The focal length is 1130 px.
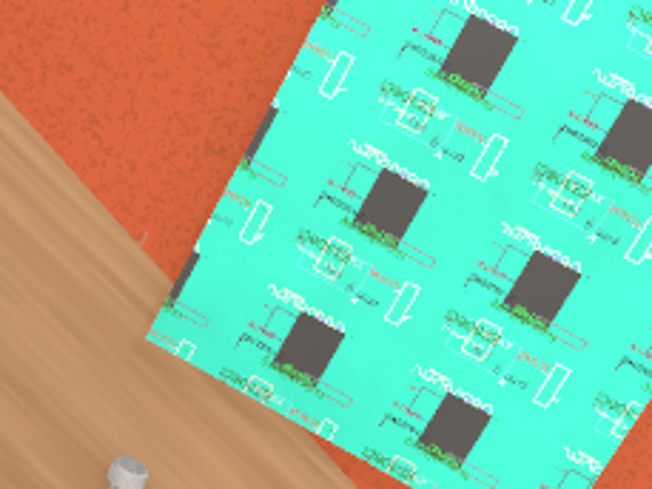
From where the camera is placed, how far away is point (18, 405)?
0.369 m

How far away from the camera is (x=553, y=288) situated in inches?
13.33

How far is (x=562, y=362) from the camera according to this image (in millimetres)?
343

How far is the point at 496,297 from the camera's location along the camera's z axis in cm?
34.0

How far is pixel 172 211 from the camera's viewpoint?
353mm

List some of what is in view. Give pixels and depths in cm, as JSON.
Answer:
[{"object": "book", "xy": [533, 132], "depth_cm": 33.0}]

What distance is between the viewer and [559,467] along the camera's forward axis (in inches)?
13.73
